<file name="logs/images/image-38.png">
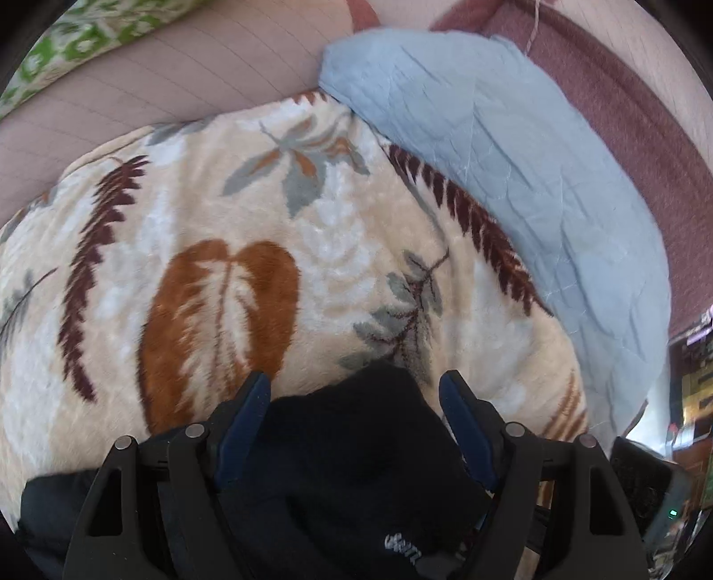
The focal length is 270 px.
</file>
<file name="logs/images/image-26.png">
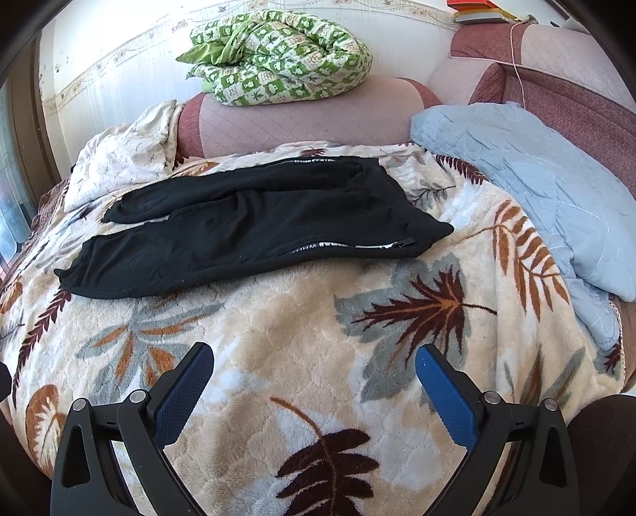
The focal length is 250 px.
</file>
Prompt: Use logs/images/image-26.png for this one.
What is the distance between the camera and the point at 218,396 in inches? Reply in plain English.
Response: About 5.3 inches from the camera.

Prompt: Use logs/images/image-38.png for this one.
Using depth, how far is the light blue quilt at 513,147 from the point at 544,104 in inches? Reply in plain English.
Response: Straight line: 6.2 inches.

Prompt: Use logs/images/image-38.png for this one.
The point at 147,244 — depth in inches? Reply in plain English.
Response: Close to 6.0 inches.

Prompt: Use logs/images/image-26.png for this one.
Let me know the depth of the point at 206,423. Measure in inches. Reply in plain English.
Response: Maybe 4.8 inches.

